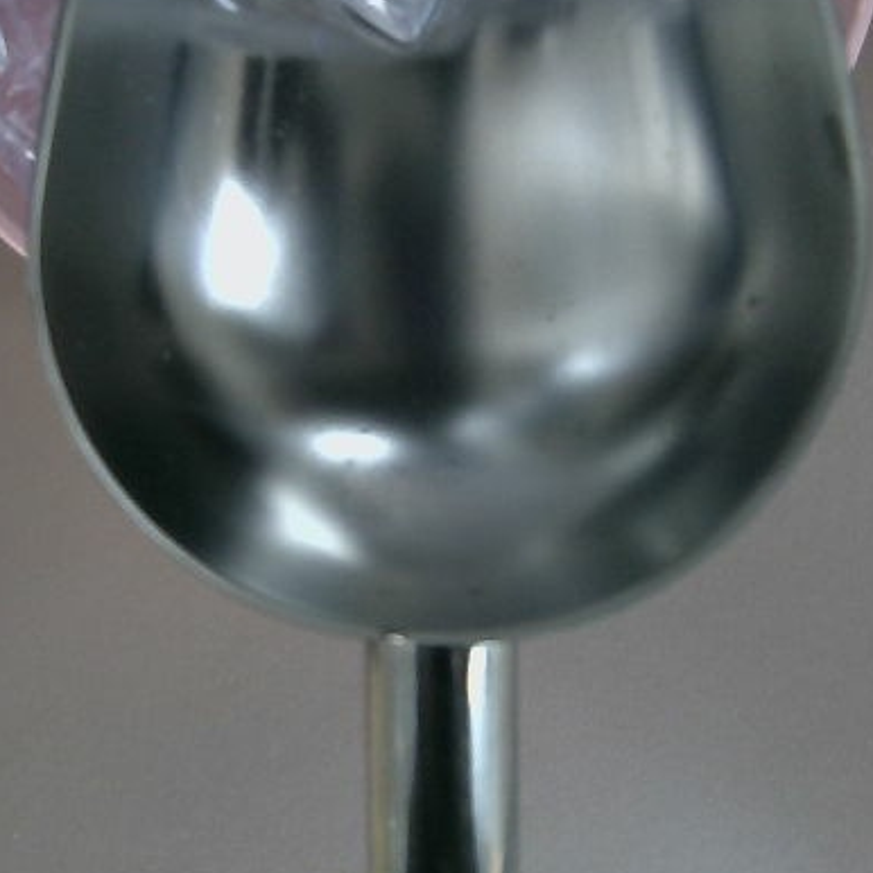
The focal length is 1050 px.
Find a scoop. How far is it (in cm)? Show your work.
Position in the image: (437, 335)
Edge pixels: (55, 382), (833, 382)
Size in the image = 833 − 55 = 778 px
True size ≈ 9.4 cm
Distance = focal length × true size ÷ size in the image = 1050 × 9.4 ÷ 778 = 12.7 cm
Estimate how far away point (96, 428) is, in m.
0.12
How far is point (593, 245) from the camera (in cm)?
13.4
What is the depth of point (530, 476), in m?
0.13
